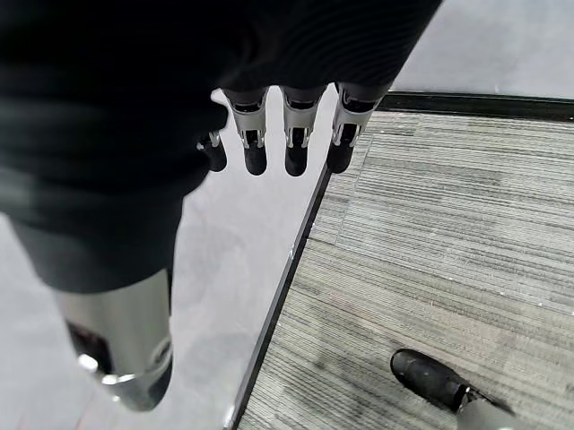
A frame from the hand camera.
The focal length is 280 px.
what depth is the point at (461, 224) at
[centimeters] 58.7 centimeters from the camera.
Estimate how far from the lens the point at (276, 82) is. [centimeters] Somewhere near 8.6 centimeters.
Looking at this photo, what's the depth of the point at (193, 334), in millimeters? 410 millimeters.
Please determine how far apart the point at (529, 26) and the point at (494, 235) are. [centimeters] approx 36.6 centimeters
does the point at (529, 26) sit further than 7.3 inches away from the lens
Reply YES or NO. YES
